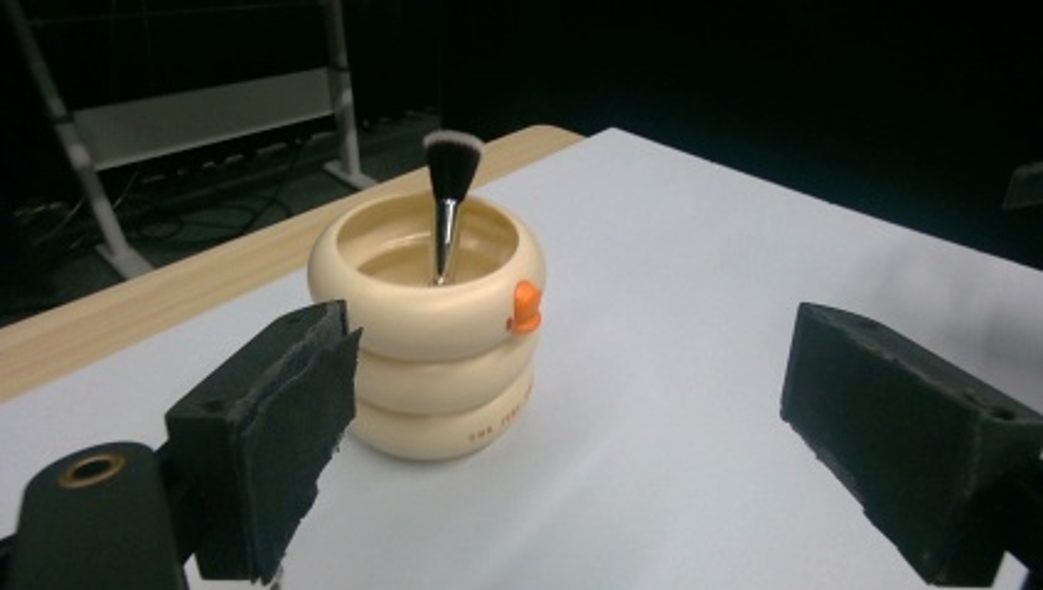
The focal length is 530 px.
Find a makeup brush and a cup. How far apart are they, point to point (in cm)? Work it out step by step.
Makeup brush: at (453, 148), depth: about 24.4 cm
Cup: at (451, 338), depth: about 20.8 cm
Offset across the image: about 8.4 cm
Depth offset = 24.4 - 20.8 = 3.6 cm
Total distance = sqrt(offset across the image^2 + depth offset^2) = sqrt(8.4^2 + 3.6^2) = 9.1 cm
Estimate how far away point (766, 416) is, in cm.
29.8
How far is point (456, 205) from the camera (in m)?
0.252
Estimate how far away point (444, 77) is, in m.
1.542
